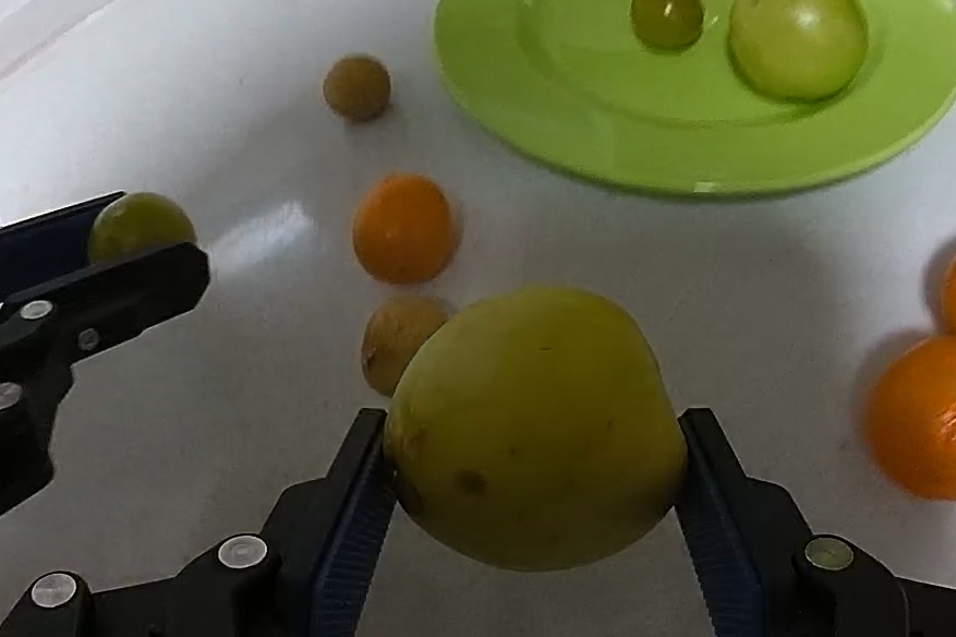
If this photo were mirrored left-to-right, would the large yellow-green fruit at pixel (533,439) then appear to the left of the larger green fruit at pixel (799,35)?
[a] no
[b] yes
a
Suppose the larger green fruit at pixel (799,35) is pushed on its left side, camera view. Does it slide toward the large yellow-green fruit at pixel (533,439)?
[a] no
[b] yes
a
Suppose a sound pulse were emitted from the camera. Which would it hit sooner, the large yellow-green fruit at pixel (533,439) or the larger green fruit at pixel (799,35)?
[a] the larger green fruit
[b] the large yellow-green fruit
b
